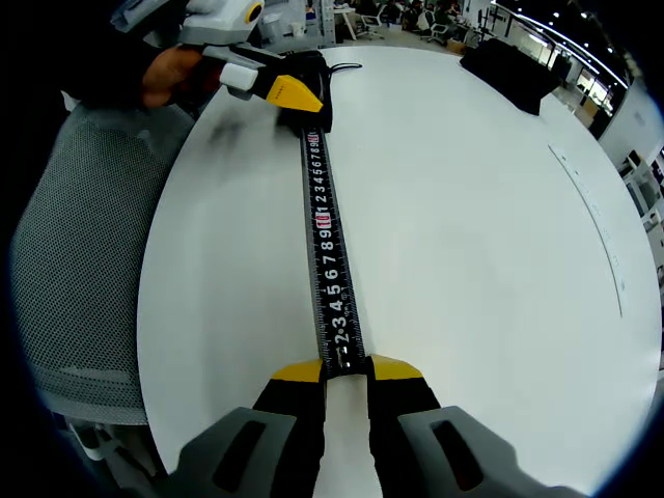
What's nearer the camera in this picture, the spot at pixel (190, 405) or the spot at pixel (294, 175)?
Answer: the spot at pixel (190, 405)
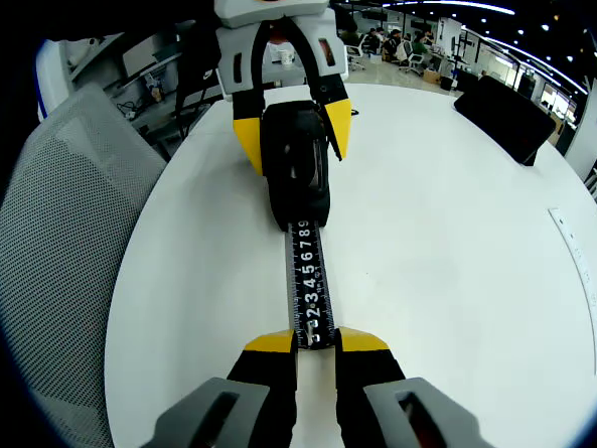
What's nearer the camera in this picture, the spot at pixel (415, 196) or the spot at pixel (230, 346)?
Answer: the spot at pixel (230, 346)
